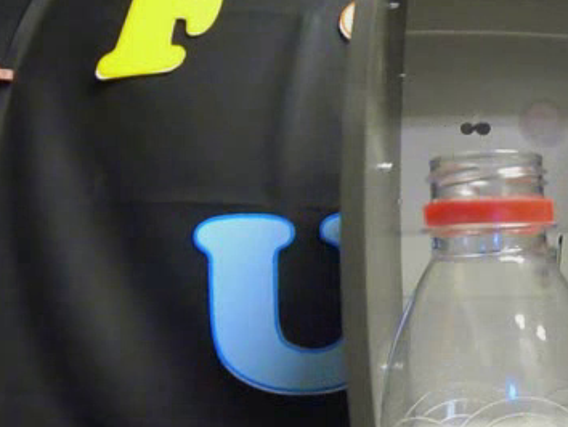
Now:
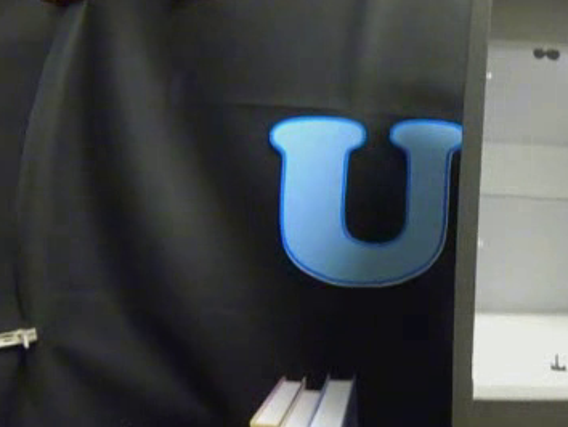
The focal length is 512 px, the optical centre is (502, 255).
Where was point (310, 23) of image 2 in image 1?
[231, 108]
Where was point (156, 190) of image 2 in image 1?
[86, 291]
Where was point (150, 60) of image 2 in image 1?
[73, 152]
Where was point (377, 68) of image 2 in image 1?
[302, 156]
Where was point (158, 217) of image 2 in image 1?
[89, 321]
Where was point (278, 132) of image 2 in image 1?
[203, 231]
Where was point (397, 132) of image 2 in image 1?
[326, 227]
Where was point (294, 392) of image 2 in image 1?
out of view
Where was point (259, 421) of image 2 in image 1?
out of view
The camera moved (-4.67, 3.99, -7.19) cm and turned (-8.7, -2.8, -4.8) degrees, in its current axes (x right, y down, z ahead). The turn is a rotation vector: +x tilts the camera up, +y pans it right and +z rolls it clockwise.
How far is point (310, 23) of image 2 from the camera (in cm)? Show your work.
Same point in image 1: (231, 108)
Lens distortion: too large to triangulate
Depth by eye: about 74.8 cm
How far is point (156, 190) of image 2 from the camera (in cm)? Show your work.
Same point in image 1: (86, 291)
Lens distortion: too large to triangulate
Depth by eye: about 72.0 cm
